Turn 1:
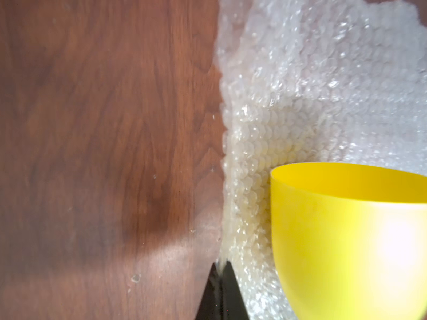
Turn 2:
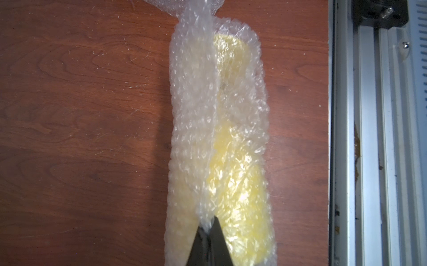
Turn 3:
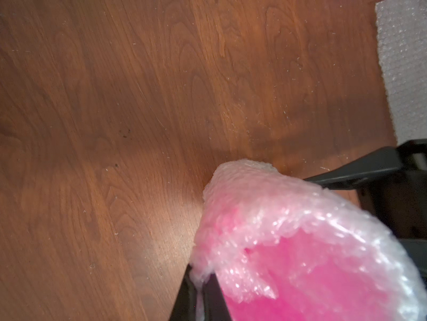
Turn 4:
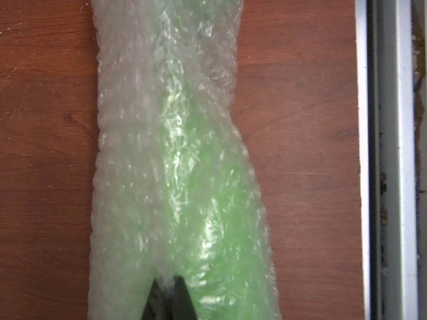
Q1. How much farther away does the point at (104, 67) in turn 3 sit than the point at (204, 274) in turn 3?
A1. about 0.118 meters

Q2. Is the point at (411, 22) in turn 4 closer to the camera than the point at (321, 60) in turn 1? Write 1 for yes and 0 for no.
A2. 0

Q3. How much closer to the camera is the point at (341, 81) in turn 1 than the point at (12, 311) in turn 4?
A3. 0.055 meters

